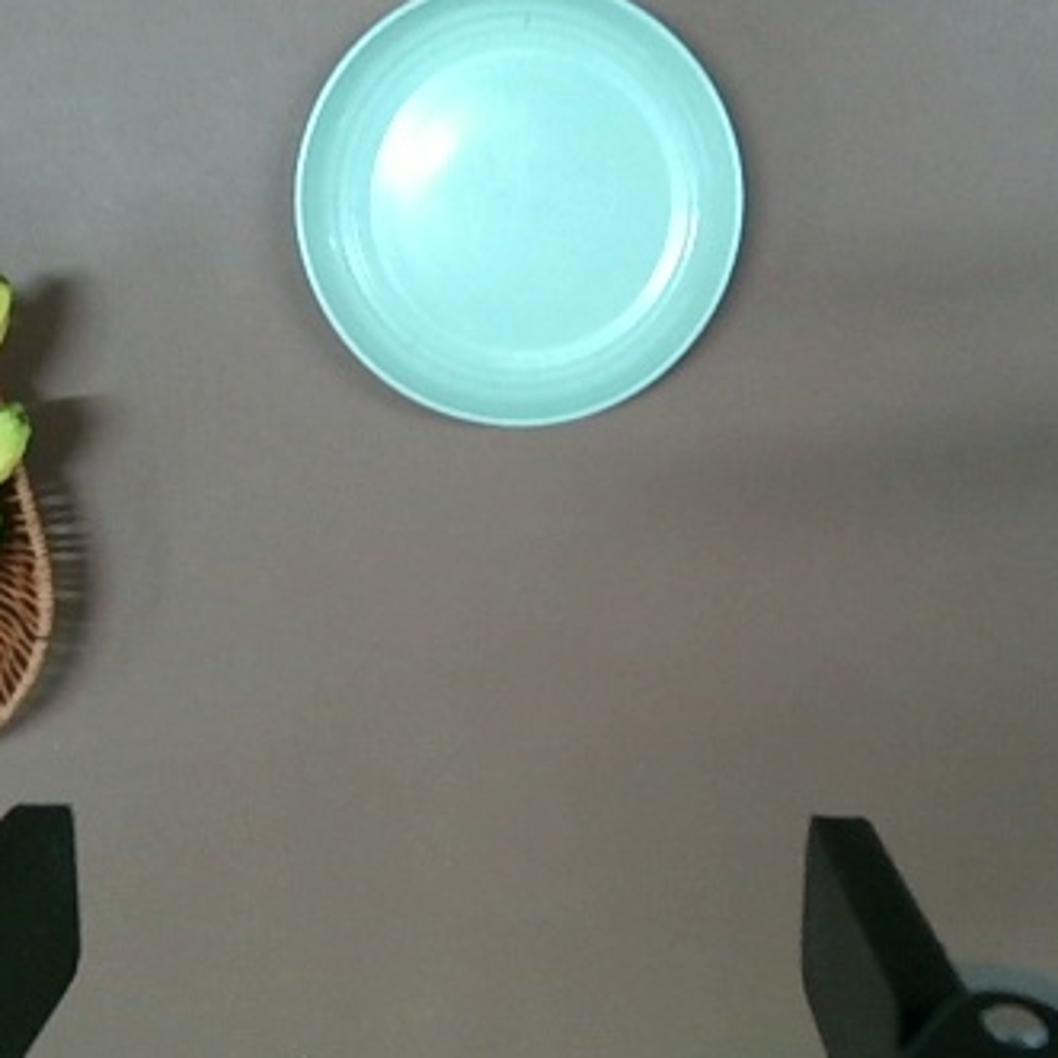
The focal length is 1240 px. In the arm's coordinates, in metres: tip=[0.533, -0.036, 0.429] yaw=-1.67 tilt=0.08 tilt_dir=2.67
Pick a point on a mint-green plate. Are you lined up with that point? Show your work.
Mint-green plate: at (522, 196)
Spot straight below the gripper: (525, 412)
Offset right in the picture: about 0.000 m
Offset up in the picture: about 0.098 m
Picture right, in the arm's axes = (cos(yaw), sin(yaw)) = (cos(-1.67), sin(-1.67)) = (-0.099, -0.995)
Picture up, in the arm's axes = (-sin(yaw), cos(yaw)) = (0.995, -0.099)
Move = offset right * picture right + offset up * picture up = 0.000 * (-0.099, -0.995) + 0.098 * (0.995, -0.099) = (0.098, -0.010) m
Target = tip + move = (0.533, -0.036) + (0.098, -0.010) = (0.631, -0.046) m
Length of the move = sqrt(0.098^2 + (-0.010)^2) = 0.099 m
Lined up (within 0.02 m)? 0.099 >= 0.02, so no
